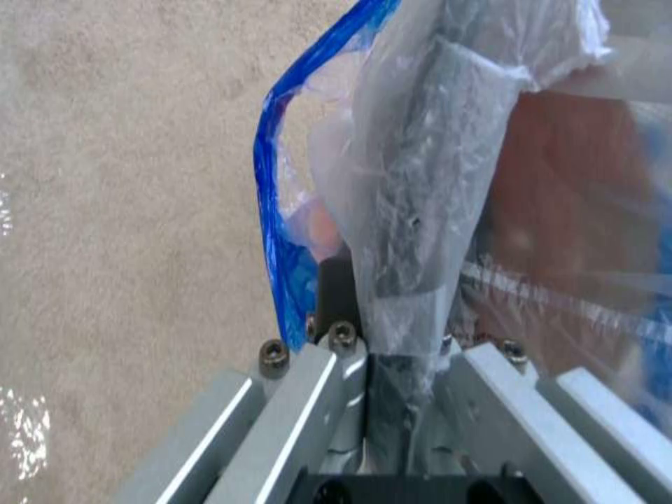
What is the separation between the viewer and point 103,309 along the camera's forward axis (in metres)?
0.411

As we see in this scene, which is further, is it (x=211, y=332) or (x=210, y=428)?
(x=211, y=332)

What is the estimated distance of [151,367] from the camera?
1.385 ft

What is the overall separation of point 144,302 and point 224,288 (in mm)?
96

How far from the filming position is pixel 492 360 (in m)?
0.083

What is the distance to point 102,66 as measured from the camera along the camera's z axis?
42.2 centimetres

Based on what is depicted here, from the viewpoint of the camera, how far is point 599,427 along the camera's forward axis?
6.9 centimetres

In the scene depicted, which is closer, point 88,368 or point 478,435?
point 478,435

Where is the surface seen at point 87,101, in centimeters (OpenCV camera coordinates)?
(-30.4, -13.5, 41.6)

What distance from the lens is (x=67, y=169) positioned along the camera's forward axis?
16.03 inches

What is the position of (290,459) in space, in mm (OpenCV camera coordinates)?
(-9, 31, 65)

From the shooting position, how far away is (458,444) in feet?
0.296

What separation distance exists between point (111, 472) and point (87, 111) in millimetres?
330

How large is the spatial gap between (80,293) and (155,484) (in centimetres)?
44.0

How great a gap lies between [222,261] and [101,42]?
25.1 centimetres

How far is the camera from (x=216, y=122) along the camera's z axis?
1.495 ft
